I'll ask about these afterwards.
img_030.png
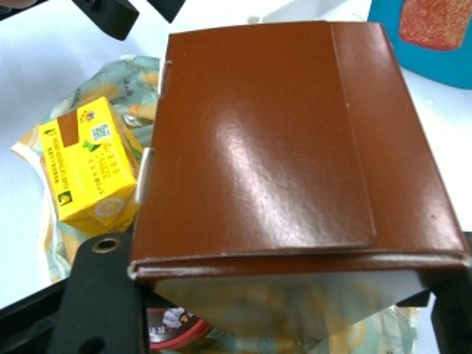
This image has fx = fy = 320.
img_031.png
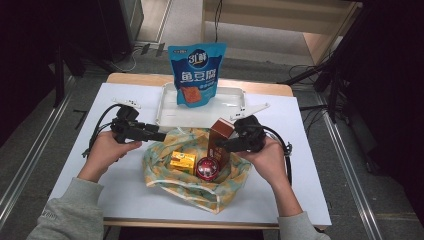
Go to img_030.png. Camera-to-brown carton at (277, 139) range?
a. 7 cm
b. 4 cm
a

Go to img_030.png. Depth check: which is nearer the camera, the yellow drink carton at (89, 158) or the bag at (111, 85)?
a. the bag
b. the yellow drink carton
b

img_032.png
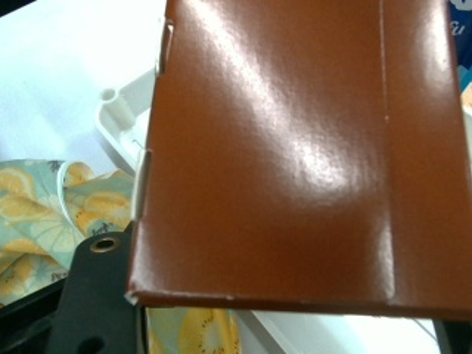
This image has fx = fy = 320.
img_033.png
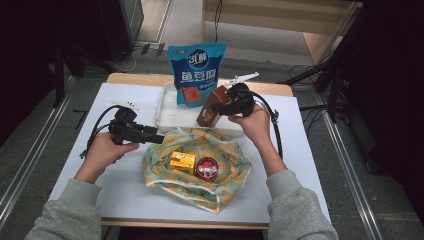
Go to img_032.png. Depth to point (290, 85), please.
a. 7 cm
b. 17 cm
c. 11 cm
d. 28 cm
a

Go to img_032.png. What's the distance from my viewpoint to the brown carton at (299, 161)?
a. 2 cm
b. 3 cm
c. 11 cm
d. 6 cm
d

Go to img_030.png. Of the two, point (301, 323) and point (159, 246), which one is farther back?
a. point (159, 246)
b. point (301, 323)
b

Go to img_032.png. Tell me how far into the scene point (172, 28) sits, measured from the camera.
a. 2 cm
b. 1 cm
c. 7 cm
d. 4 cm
c

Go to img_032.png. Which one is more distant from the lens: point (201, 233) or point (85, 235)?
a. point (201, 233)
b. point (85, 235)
b

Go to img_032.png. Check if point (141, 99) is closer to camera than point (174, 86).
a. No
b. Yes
a

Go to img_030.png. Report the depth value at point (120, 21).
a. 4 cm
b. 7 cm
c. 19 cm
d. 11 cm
c

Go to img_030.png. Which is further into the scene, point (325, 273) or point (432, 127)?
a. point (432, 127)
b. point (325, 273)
a

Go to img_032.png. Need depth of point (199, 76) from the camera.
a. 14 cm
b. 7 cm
b

